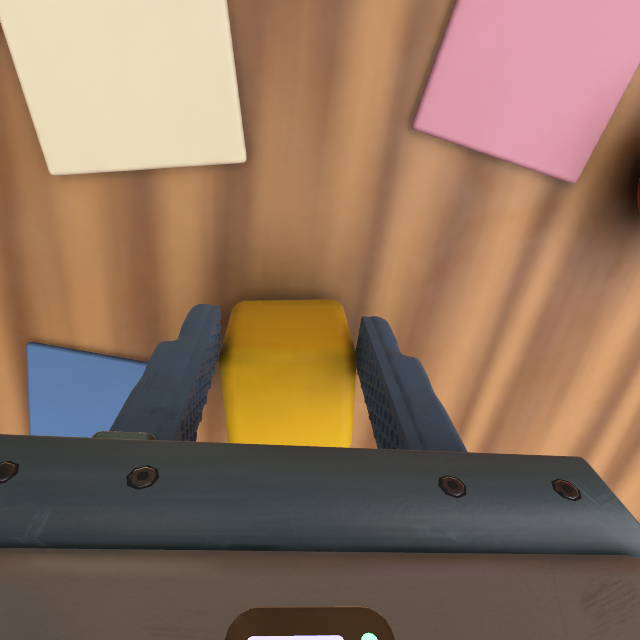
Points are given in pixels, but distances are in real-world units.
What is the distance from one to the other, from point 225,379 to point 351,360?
0.047 m

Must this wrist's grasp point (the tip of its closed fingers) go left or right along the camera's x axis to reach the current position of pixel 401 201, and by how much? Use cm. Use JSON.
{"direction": "right", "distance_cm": 4.7}

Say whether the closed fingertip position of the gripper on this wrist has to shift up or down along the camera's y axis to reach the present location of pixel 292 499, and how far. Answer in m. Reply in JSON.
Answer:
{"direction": "down", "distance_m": 0.023}

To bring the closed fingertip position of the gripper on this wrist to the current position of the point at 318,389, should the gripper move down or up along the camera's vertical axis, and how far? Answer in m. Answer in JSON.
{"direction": "down", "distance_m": 0.021}

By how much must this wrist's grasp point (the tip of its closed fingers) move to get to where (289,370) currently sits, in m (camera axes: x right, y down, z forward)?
(0.000, 0.013, -0.008)

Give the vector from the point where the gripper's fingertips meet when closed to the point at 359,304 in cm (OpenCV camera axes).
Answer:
(3.1, -1.3, 4.1)

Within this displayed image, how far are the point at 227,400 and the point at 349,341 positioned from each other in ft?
0.169

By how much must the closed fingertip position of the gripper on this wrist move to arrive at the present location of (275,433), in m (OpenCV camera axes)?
(-0.006, 0.040, 0.004)

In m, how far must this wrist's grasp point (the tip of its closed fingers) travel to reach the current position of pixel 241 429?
0.042

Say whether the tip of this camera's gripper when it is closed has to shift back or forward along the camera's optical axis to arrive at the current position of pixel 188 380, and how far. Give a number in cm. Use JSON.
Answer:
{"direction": "back", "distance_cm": 5.1}

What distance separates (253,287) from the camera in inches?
7.77

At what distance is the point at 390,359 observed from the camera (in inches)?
5.21

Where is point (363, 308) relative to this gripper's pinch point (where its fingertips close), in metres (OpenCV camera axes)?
(0.033, -0.011, 0.043)

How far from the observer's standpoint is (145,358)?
21.0cm

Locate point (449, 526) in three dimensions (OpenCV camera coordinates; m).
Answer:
(0.020, 0.031, 0.064)

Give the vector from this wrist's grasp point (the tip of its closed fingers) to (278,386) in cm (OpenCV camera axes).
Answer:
(-0.4, 2.0, -0.5)

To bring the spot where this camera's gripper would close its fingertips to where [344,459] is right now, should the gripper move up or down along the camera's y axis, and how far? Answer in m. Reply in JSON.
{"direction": "down", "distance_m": 0.019}

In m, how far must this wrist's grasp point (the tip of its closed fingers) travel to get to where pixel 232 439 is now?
0.049

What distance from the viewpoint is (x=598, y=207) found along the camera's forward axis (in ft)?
0.629

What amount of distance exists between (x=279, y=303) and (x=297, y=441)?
6.0 centimetres
